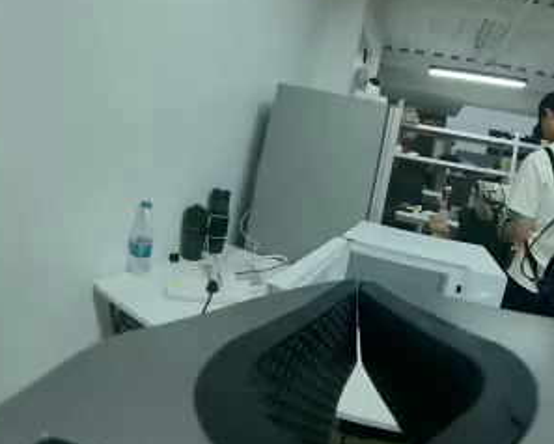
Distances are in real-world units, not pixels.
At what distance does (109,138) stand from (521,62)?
4.30 metres

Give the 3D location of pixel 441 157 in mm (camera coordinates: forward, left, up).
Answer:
(3409, -2260, 819)

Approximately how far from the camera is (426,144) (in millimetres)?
3632

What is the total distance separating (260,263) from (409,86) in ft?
12.60

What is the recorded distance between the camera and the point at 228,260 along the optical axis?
118.1 centimetres

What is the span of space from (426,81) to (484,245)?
2.92 meters

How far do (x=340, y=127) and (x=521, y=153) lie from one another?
3.71 m

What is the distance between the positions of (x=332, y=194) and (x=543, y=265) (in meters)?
0.90

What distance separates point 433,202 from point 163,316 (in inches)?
138.60

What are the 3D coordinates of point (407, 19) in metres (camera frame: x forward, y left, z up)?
(2.388, -1.387, 2.268)

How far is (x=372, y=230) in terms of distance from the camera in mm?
894

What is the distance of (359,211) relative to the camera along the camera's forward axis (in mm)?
1130

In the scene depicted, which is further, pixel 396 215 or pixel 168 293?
pixel 396 215

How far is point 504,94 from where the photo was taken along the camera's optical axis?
2986mm

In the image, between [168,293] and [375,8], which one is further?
[375,8]

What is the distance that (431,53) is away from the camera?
119.29 inches

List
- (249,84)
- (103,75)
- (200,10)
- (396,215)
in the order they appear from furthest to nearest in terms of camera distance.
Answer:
(396,215) > (249,84) > (200,10) > (103,75)

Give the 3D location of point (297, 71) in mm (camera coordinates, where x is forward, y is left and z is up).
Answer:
(1484, -84, 855)

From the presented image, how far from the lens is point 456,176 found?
2.79m

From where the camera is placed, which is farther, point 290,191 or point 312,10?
point 312,10

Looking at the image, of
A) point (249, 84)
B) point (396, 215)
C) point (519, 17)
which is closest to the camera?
point (249, 84)

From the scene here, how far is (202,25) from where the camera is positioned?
2.724ft

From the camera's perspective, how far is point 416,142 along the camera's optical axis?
12.282 ft
